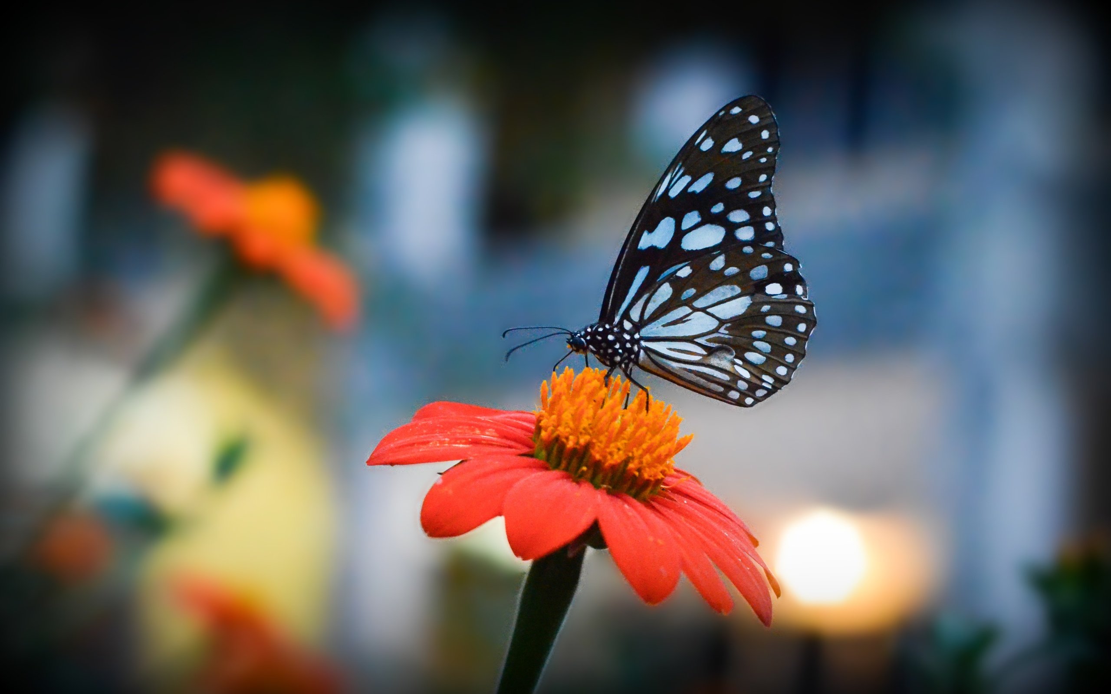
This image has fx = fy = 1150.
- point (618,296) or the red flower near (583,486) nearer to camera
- The red flower near (583,486).
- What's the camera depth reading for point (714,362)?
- Approximately 23 centimetres.
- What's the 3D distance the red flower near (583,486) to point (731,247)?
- Approximately 6 centimetres.
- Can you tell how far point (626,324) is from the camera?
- Approximately 23 centimetres.
